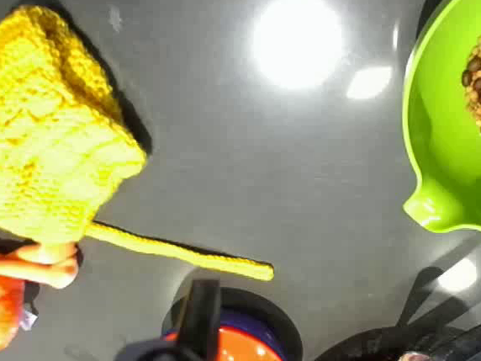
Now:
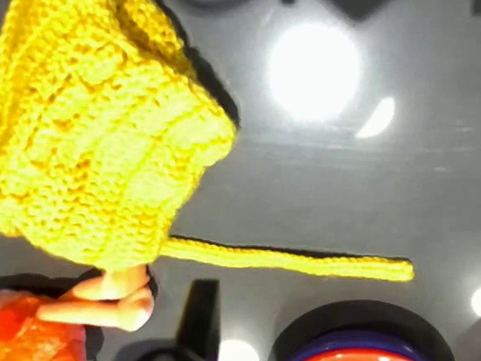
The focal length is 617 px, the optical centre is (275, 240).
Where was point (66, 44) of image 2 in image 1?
[19, 86]
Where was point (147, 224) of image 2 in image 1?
[75, 213]
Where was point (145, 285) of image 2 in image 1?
[72, 256]
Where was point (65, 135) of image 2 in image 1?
[15, 147]
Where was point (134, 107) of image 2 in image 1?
[69, 134]
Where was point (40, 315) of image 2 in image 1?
out of view
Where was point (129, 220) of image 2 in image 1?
[61, 209]
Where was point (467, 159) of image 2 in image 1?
[317, 200]
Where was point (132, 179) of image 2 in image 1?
[65, 181]
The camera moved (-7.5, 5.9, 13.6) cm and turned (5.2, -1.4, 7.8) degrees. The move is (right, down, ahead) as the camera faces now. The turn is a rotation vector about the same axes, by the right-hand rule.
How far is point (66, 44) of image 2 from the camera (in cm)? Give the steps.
Same point in image 1: (19, 86)
Lens distortion: small
Corrected for the turn = (19, 86) rotated by (-5.2, 1.4, -7.8) degrees = (26, 179)
Parallax in y = 179 − 44 = 135 px
Pixels from centre = 179 − 240 = -61 px
Depth = (focal length × move down − pixels from centre × move ahead) ÷ parallax = (617 × 5.9 − (-61) × 13.6) ÷ 135 = (3640.3 − (-829.6)) ÷ 135 = 4469.9 ÷ 135 = 33.1 cm
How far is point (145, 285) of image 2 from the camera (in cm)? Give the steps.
Same point in image 1: (72, 256)
Lens distortion: small
Corrected for the turn = (72, 256) rotated by (-5.2, 1.4, -7.8) degrees = (95, 338)
Parallax in y = 338 − 285 = 53 px
Pixels from centre = 338 − 240 = 98 px
Depth = (focal length × move down − pixels from centre × move ahead) ÷ parallax = (617 × 5.9 − 98 × 13.6) ÷ 53 = (3640.3 − 1332.8) ÷ 53 = 2307.5 ÷ 53 = 43.5 cm
